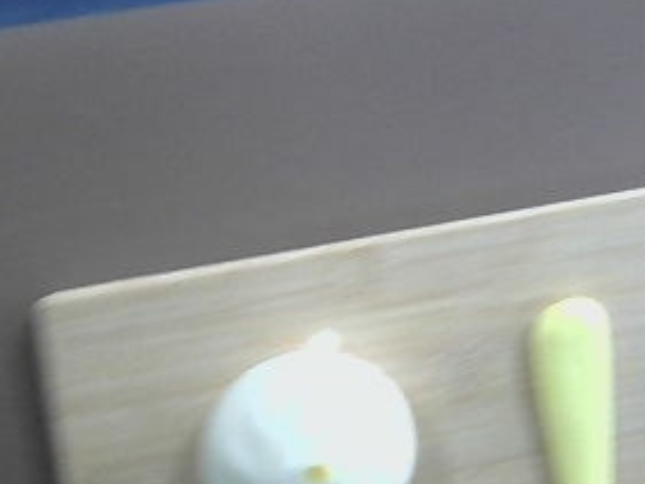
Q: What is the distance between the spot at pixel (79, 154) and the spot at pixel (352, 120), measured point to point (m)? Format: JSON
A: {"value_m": 0.084}
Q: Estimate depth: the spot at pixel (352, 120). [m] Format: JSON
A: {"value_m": 0.337}
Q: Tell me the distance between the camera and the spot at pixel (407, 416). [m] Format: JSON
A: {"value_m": 0.325}
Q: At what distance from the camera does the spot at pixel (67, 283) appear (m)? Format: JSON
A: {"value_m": 0.320}
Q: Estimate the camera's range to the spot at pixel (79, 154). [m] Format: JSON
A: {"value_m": 0.322}
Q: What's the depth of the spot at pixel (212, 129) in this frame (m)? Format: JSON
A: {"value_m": 0.329}
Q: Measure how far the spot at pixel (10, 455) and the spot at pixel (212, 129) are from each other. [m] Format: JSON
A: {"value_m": 0.116}
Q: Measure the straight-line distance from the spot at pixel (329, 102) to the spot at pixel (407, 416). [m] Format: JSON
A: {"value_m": 0.100}
